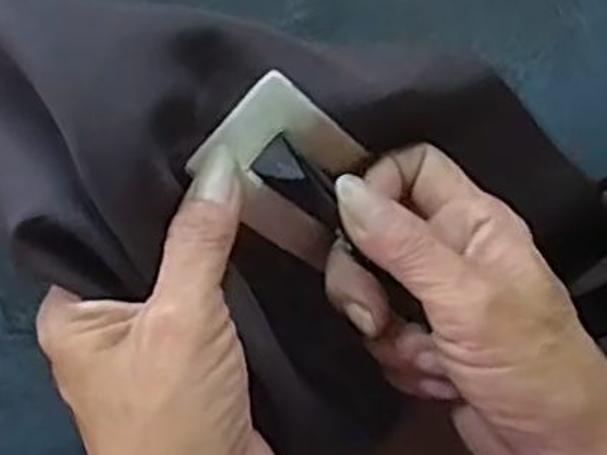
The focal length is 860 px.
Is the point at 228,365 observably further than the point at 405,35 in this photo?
No

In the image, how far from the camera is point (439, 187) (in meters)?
0.282

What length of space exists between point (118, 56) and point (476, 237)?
12.2 cm

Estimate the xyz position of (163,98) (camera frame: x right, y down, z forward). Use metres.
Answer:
(-0.040, -0.037, 0.246)

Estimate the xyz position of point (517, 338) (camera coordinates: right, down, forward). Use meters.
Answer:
(0.060, 0.030, 0.242)

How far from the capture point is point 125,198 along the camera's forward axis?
240mm

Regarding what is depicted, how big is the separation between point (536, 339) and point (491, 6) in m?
0.194

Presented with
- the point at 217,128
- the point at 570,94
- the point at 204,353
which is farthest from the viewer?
the point at 570,94

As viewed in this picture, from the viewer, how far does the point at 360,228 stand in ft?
0.845

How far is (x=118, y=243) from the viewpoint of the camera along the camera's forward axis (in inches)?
9.41

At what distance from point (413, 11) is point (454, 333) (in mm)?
185

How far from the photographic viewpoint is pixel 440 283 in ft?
0.811

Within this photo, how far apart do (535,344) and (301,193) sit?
8.2 centimetres

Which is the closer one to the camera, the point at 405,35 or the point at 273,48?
the point at 273,48

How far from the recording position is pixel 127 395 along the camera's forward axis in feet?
0.743

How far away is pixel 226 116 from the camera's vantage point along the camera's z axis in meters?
0.258

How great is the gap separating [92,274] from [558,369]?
13.1cm

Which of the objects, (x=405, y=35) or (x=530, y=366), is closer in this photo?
(x=530, y=366)

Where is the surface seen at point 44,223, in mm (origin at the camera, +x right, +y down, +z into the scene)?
(-70, -2, 235)

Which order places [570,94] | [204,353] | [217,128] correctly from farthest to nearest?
1. [570,94]
2. [217,128]
3. [204,353]

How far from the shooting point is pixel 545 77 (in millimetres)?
373

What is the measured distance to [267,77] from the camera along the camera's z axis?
0.259m

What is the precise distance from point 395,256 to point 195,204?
60mm
